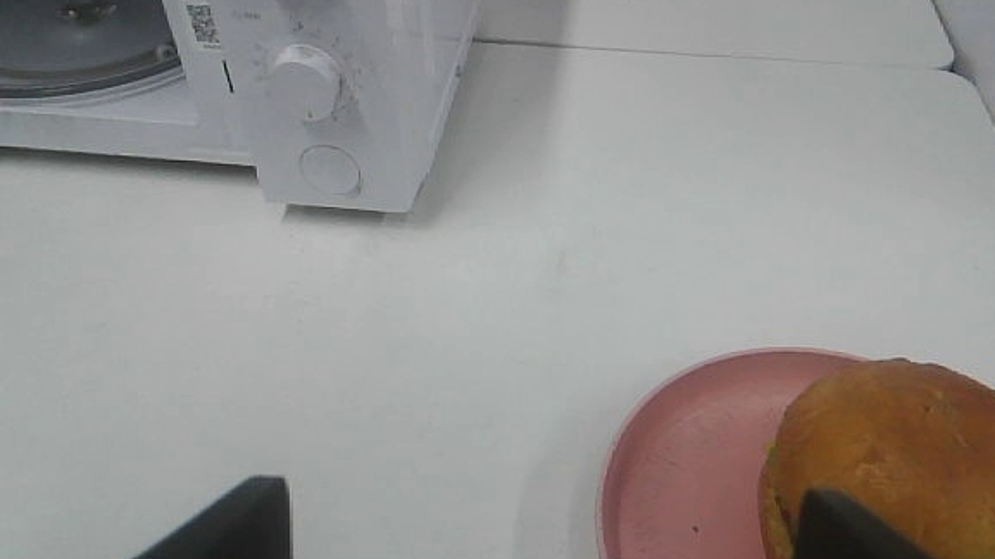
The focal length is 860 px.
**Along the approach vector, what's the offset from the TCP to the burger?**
about 159mm

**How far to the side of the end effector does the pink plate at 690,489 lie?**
right: 70mm

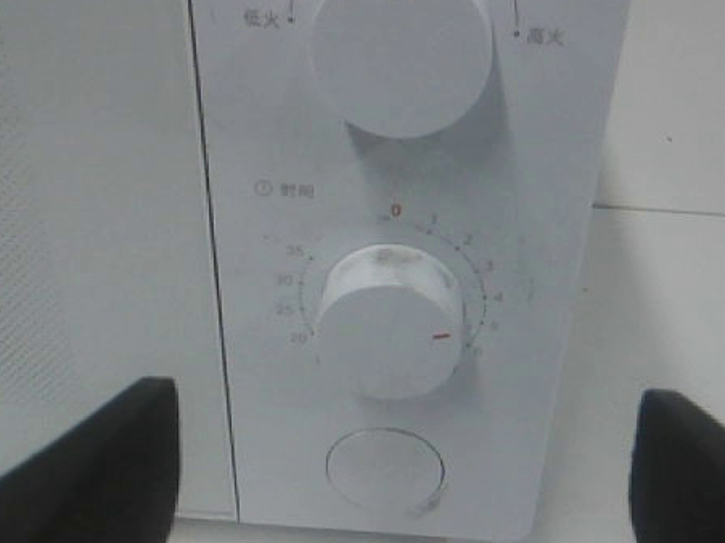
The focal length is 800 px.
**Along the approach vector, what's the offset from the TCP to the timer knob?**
about 71mm

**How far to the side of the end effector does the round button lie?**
left: 7mm

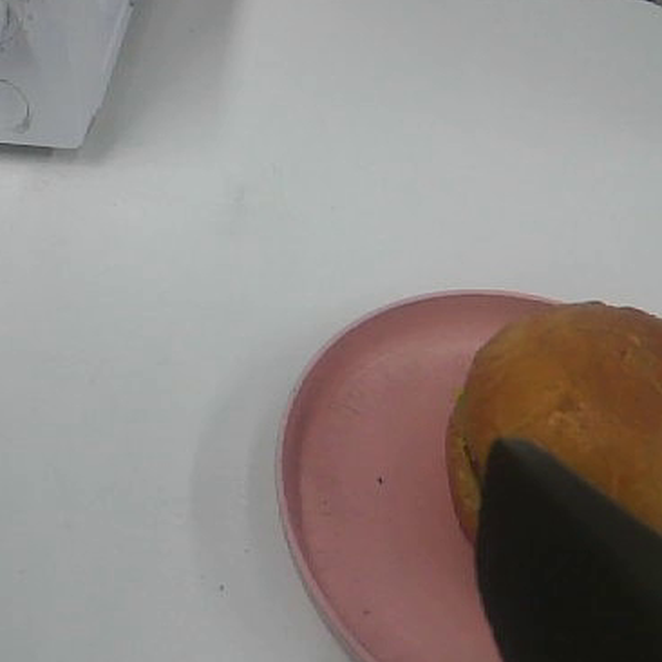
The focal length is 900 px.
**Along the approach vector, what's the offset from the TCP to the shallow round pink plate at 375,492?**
about 224mm

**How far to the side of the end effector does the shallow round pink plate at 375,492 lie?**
right: 67mm

